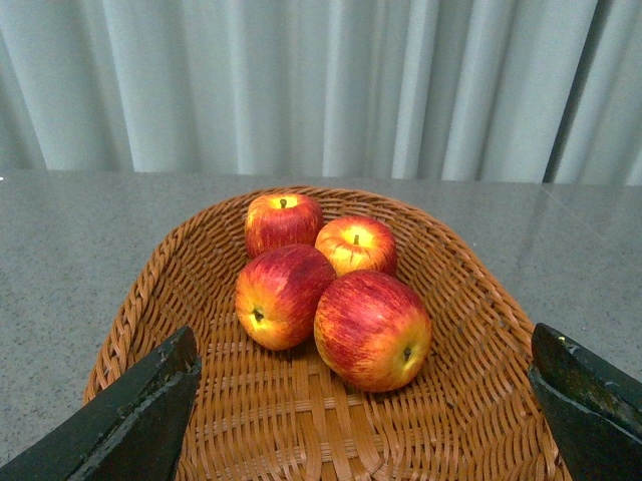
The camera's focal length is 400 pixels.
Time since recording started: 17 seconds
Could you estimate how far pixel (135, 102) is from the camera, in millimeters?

Around 571mm.

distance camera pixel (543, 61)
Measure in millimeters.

Estimated at 550mm.

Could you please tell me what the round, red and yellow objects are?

They appear to be apples.

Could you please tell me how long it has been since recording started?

17 seconds

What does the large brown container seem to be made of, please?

It seems to be made of woven wicker.

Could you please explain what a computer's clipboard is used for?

It temporarily holds copied or cut data so that it can be pasted elsewhere.

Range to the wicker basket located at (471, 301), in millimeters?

I'd say 274mm.

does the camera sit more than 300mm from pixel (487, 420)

No

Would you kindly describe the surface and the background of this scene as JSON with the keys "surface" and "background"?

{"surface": "grey speckled tabletop", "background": "pale grey curtain"}

